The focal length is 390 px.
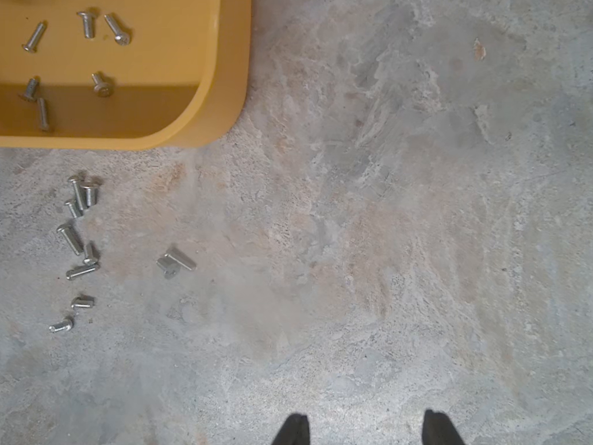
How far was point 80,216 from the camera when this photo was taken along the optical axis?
1.059 feet

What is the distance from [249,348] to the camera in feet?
0.930

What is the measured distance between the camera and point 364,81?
0.251m

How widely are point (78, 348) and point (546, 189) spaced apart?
13.80 inches

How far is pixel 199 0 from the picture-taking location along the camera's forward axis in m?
0.284

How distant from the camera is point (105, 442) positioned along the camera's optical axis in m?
0.324

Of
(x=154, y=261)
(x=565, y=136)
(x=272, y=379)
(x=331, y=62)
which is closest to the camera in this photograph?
(x=565, y=136)

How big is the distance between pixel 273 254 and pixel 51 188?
18.4 cm

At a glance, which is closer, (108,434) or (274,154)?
(274,154)

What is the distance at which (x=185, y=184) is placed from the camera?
11.65 inches

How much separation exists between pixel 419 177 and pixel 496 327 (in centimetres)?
10.1

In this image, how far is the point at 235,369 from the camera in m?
0.287

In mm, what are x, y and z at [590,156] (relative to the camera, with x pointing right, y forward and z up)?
(179, 206, 37)

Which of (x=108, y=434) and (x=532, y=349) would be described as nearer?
(x=532, y=349)

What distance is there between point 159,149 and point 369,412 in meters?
0.226

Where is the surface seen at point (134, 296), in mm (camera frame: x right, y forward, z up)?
(-115, 313, -50)

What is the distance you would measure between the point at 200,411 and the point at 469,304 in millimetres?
202

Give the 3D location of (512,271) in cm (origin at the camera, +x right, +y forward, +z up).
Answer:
(13.6, 22.4, -2.9)

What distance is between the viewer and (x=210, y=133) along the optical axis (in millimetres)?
253

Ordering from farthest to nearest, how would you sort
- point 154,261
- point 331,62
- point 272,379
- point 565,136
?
point 154,261, point 272,379, point 331,62, point 565,136

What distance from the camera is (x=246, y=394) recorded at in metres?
0.285

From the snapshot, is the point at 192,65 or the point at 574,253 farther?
the point at 192,65

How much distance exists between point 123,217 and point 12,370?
14.8 centimetres
